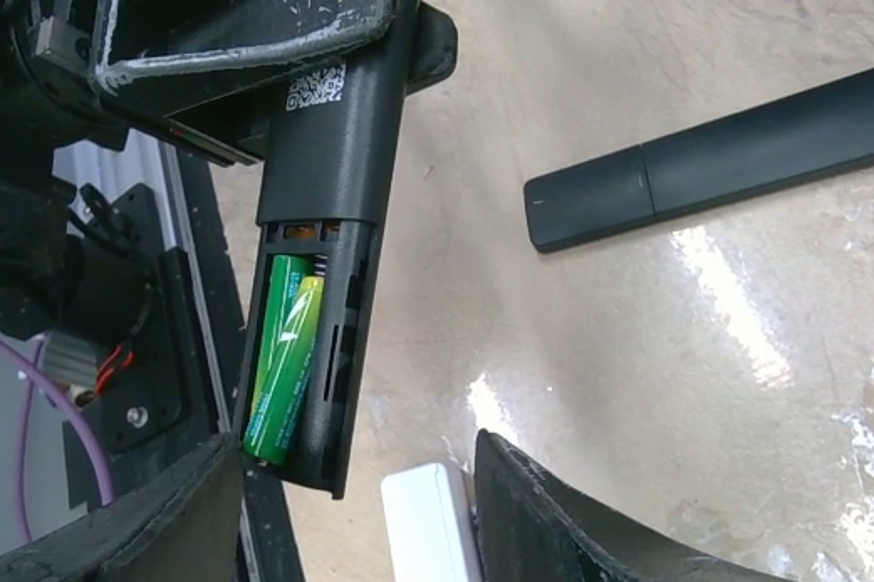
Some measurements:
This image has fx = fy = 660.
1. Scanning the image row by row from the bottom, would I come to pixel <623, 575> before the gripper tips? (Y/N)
Y
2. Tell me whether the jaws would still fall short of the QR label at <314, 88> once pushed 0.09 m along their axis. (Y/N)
N
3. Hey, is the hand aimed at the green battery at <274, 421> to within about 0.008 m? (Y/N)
N
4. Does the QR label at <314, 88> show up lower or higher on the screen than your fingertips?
higher
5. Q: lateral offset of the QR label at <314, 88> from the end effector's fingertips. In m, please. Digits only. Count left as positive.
0.010
